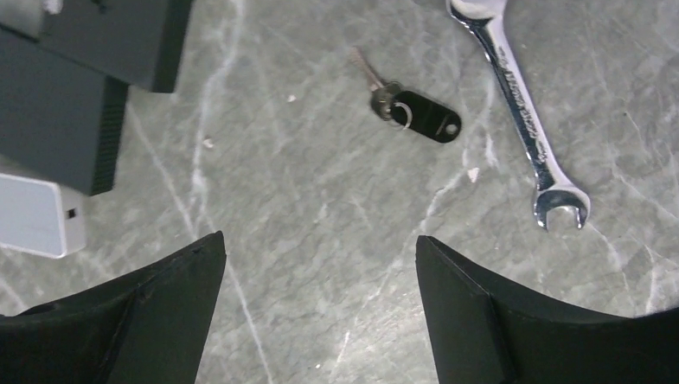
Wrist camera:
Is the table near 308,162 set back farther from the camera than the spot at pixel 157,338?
yes

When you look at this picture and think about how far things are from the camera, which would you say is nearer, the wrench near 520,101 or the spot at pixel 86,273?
the wrench near 520,101

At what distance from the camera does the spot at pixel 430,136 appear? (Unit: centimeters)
about 24.6 centimeters

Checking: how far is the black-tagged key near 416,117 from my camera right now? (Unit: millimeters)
about 245 millimeters

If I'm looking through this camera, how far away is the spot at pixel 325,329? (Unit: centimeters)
about 30.4 centimeters

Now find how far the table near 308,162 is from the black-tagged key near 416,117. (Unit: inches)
about 3.2 inches

